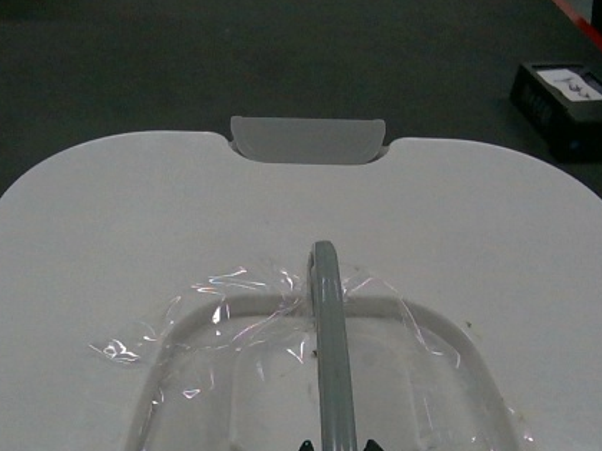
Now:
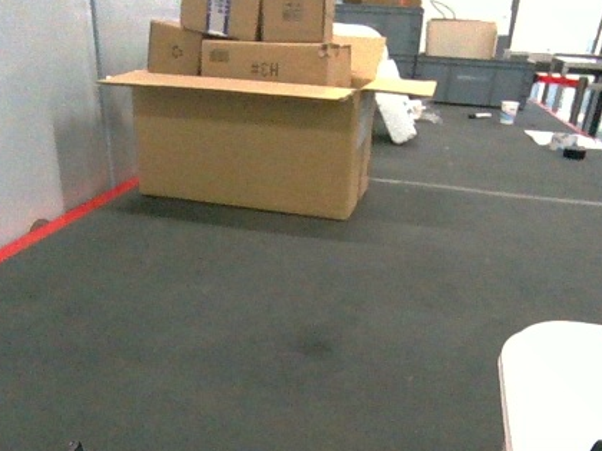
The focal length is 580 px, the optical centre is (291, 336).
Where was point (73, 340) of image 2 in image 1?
out of view
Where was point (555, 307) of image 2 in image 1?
[303, 91]
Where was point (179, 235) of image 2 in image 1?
out of view
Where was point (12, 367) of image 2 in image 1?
out of view
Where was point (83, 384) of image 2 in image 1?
out of view
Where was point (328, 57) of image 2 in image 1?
out of view
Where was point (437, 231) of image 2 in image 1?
out of view
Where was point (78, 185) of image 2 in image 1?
out of view
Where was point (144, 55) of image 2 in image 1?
out of view
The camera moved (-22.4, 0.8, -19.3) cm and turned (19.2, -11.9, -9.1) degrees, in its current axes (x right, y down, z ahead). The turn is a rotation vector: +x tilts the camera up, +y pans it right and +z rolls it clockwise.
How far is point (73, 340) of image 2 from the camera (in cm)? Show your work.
Match in image 1: out of view, so can't triangulate
Depth by eye ≈ 72.3 cm
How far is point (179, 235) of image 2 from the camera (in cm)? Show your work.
Match in image 1: out of view, so can't triangulate
Depth by eye ≈ 106.1 cm
